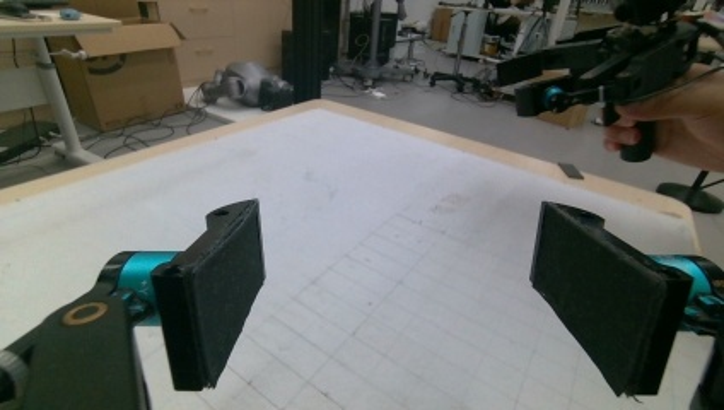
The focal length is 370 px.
please estimate depth for the spot at pixel column 588, row 140
Approximately 2.722 metres.
Could you work out the distance between the spot at pixel column 349, row 250 and the spot at pixel column 385, row 255?
~0.029 metres
camera to the spot at pixel column 178, row 245 distance pls
The spot at pixel column 178, row 245 sits about 0.287 metres away.
how far between the spot at pixel column 31, row 209 and the spot at pixel column 538, row 308
approx 0.411 metres
I'm wondering how far the spot at pixel column 526, row 43 is from the spot at pixel column 178, row 245.
approx 3.998 metres
Tell me how far into the scene the spot at pixel column 349, row 250 sits, measured from the camera.
Approximately 0.297 metres.
Which one is farther, camera-wise: the spot at pixel column 31, row 209 or the spot at pixel column 538, row 308?
I think the spot at pixel column 31, row 209.
Say whether the spot at pixel column 526, row 43 is located less than 6.6 metres from the camera that shot this. Reply YES or NO.
YES
